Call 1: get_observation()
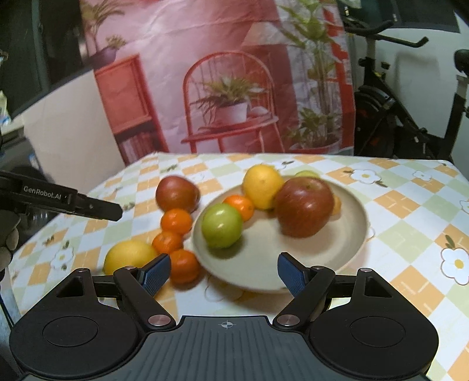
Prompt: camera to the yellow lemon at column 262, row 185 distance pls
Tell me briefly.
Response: Approximately 25.6cm.

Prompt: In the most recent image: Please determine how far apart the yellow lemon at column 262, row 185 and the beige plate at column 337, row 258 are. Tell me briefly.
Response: About 11.9cm, straight-line.

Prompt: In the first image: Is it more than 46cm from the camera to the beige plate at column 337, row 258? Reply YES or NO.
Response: NO

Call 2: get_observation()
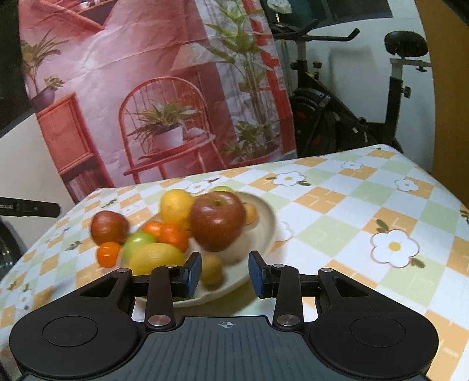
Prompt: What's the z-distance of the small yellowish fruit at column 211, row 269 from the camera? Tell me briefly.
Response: 19.5cm, roughly.

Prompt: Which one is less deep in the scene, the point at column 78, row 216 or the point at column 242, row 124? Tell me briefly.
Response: That would be the point at column 78, row 216.

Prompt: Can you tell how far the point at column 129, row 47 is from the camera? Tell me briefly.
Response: I'd estimate 68.8cm.

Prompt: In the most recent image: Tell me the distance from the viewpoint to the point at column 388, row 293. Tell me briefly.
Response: Somewhere near 13.4cm.

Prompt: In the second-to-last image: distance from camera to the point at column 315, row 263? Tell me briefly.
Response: Roughly 19.4cm from the viewpoint.

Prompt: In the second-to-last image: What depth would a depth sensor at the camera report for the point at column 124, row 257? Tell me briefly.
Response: 18.9cm or so.

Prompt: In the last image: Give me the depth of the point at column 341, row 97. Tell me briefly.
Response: 114.9cm, roughly.

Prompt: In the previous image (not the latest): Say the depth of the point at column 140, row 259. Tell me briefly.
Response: Approximately 19.0cm.

